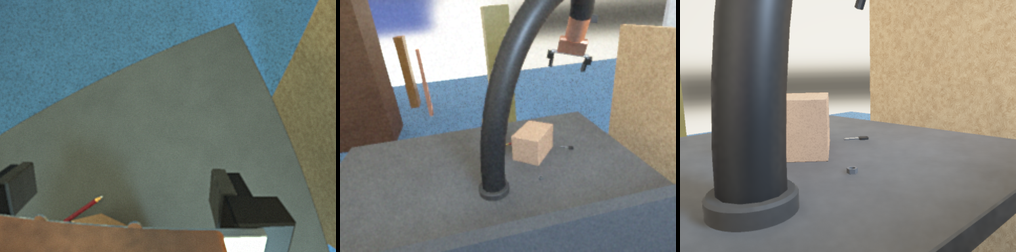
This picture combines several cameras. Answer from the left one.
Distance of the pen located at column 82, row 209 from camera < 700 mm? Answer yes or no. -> Yes.
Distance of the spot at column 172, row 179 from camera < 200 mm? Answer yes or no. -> No.
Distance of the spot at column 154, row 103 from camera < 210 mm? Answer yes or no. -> No.
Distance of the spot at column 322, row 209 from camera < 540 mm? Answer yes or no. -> No.
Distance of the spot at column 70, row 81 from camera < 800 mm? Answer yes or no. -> No.
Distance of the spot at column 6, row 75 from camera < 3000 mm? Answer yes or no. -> Yes.
